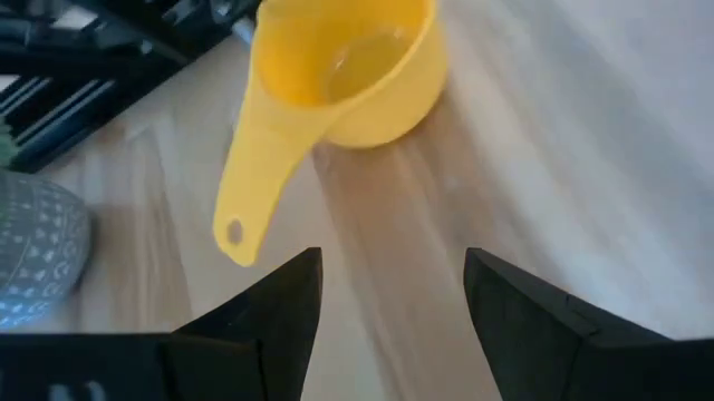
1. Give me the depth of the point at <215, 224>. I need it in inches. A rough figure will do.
roughly 6 inches
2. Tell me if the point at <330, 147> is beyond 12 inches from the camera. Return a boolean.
false
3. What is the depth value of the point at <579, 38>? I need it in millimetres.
roughly 153 millimetres
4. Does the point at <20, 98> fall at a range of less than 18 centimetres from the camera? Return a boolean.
false
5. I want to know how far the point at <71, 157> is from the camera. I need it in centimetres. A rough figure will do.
roughly 29 centimetres
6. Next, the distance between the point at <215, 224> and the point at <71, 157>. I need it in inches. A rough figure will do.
roughly 9 inches
